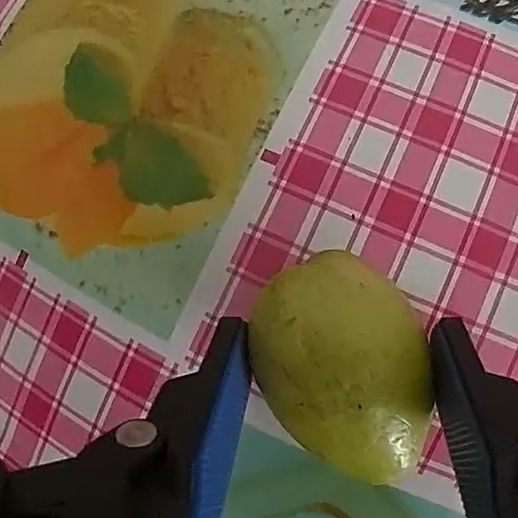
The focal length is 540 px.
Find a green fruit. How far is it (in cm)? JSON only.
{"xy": [340, 357], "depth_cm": 10.2}
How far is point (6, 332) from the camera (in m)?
0.141
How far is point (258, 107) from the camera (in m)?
0.155
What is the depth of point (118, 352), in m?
0.139
